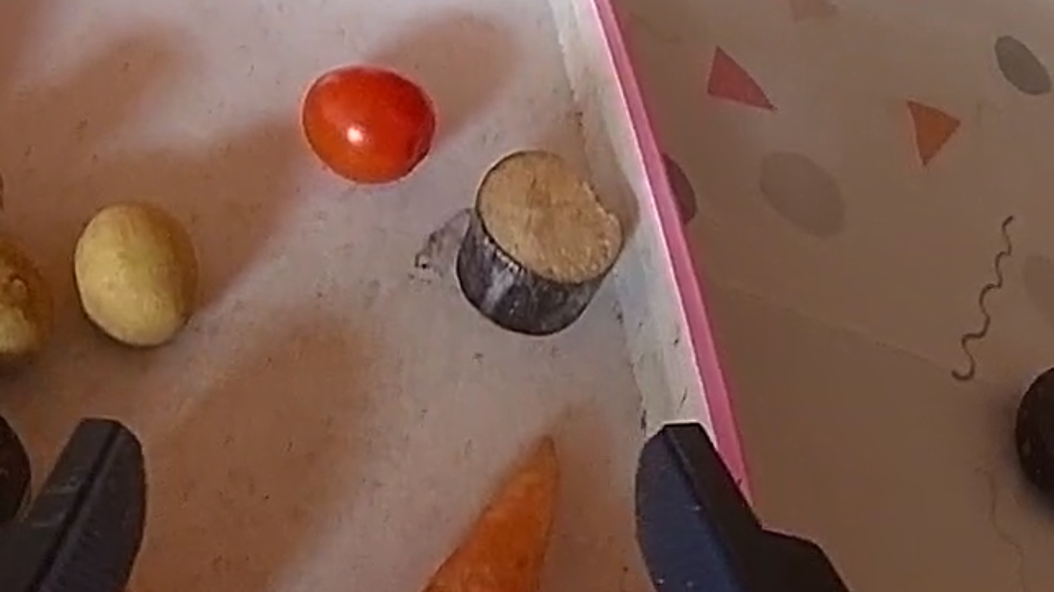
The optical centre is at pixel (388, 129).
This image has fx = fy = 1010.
Hey, could you tell me where the carrot sits relative to the gripper camera? Give me x, y, z in centimetres, with the axes defined as x right, y down, z forward. (1.7, 7.1, 16.5)
